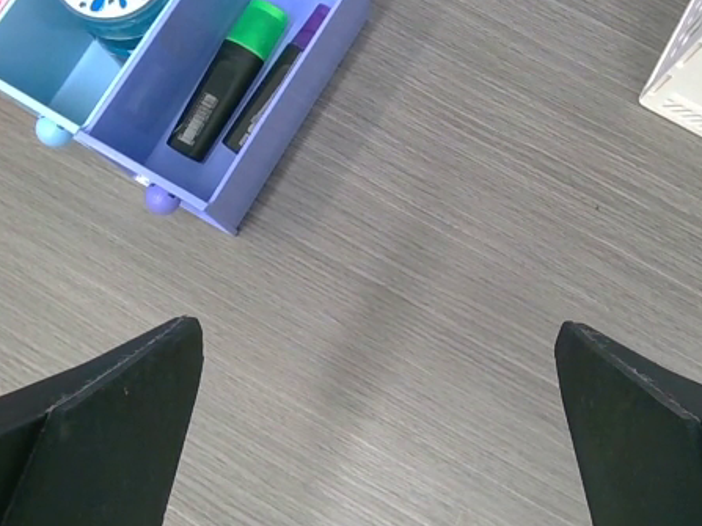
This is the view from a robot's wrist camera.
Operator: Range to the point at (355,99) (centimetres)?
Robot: 38.3
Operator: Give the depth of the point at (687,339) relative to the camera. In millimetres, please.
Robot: 350
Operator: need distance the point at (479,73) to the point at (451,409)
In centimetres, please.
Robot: 20.7
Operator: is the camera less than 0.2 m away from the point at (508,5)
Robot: No
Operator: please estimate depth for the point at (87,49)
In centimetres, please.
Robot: 39.4
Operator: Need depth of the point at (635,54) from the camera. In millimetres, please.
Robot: 378
